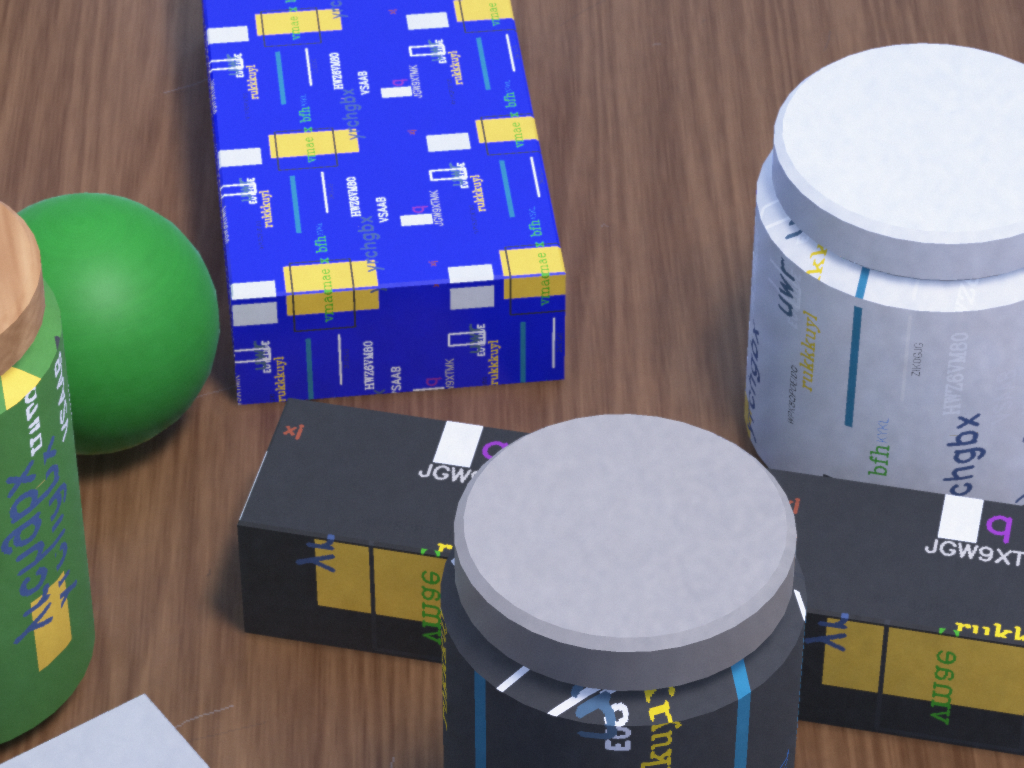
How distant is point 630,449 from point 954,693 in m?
0.135

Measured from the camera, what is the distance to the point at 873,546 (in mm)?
849

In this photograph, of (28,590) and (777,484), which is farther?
(28,590)

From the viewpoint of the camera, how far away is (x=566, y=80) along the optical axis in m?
1.050

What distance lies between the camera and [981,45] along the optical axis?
3.488 feet

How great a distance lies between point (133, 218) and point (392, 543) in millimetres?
115

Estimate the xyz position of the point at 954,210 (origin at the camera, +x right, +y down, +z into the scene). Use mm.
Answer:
(105, -41, 849)

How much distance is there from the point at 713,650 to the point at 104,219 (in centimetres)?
25.1

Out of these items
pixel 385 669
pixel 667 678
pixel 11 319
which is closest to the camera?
pixel 667 678

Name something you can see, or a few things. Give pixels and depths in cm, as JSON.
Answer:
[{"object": "box", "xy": [381, 198], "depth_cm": 94.8}, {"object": "jar", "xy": [622, 604], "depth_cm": 71.3}]

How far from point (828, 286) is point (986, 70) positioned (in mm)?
75

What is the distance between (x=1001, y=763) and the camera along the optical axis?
0.848 meters

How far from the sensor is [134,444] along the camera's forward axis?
0.913m

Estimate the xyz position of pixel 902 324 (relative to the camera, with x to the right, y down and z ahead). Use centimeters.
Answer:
(9.3, -1.4, 85.7)

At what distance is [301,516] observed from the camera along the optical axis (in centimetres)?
85.7

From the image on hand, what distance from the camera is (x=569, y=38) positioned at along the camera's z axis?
106.6 cm

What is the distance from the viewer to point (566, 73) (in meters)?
1.053

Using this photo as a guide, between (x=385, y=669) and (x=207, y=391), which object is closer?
(x=385, y=669)
